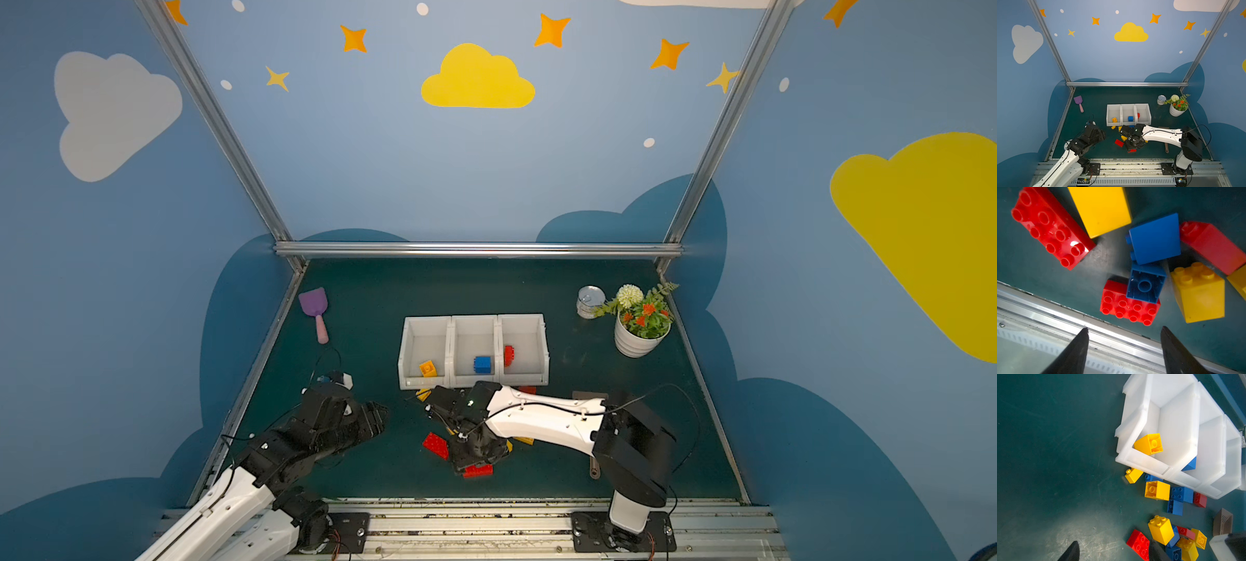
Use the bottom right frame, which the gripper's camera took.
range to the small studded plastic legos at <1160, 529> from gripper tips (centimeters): 15.1
